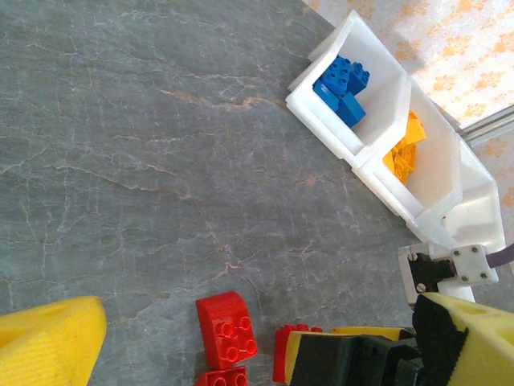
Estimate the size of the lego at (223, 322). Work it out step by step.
Physical span: about 4.8 cm
Edges: (217, 295), (234, 363)
Apparent span = sqrt((234 - 217)^2 + (363 - 295)^2) = 70 px
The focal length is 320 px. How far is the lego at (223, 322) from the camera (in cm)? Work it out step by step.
Depth = focal length * physical span / apparent span = 320 * 4.8 / 70 = 21.9 cm
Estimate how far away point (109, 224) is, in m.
0.22
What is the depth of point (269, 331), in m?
0.26
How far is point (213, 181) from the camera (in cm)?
28.5
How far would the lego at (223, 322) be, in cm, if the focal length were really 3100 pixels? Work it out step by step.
Depth = focal length * physical span / apparent span = 3100 * 4.8 / 70 = 212.6 cm
